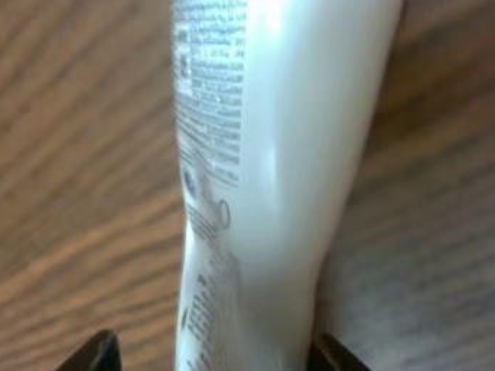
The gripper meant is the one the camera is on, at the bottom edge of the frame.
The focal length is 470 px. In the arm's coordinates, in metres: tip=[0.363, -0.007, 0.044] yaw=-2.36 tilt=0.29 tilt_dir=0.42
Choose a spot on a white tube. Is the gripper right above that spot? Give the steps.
White tube: at (257, 145)
Spot straight below the gripper: (258, 246)
Gap right in the image: about 0.004 m
Gap up in the image: about 0.038 m
Image right, in the arm's axes = (cos(yaw), sin(yaw)) = (cos(-2.36), sin(-2.36)) = (-0.710, -0.704)
Image up, in the arm's axes = (-sin(yaw), cos(yaw)) = (0.704, -0.710)
Move = gap right * image right + gap up * image up = 0.004 * (-0.710, -0.704) + 0.038 * (0.704, -0.710) = (0.024, -0.030) m
New position = tip + move = (0.363, -0.007) + (0.024, -0.030) = (0.387, -0.037) m
Distance to move = sqrt(0.024^2 + (-0.030)^2) = 0.038 m
Lined up (within 0.02 m)? 0.038 >= 0.02, so no
